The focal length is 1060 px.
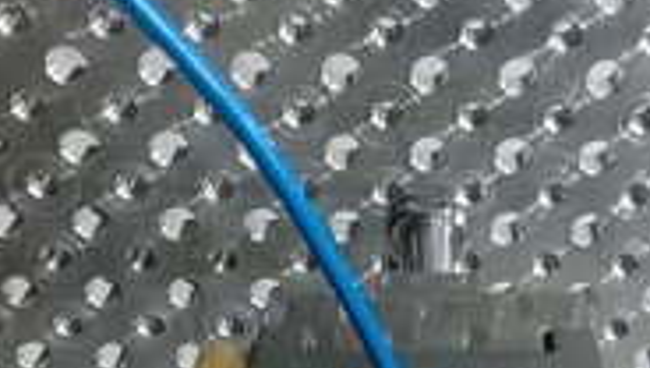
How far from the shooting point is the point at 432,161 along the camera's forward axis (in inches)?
9.81

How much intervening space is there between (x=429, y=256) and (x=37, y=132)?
0.094 m

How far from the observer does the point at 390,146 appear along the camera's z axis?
0.248m

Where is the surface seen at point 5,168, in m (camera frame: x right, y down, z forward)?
(-0.073, -0.003, 0.259)

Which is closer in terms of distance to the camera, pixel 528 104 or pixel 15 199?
pixel 528 104

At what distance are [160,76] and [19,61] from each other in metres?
0.030

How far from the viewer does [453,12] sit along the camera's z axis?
0.761 feet

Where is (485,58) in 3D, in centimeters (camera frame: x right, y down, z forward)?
(3.6, -2.8, 23.6)

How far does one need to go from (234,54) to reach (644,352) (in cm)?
13.0

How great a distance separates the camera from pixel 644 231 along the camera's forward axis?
25.3cm

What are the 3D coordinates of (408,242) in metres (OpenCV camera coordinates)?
(0.020, 0.014, 0.256)

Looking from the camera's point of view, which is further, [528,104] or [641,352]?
[641,352]

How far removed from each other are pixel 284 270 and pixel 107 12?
7.4 centimetres

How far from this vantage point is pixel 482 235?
25.8 centimetres

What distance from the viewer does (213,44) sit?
0.240 metres

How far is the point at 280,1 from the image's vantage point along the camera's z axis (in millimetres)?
234

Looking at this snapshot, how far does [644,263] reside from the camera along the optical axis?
0.258m

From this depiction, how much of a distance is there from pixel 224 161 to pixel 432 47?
0.184ft

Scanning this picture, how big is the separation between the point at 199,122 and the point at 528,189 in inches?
3.07

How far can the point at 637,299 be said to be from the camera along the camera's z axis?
0.263 metres
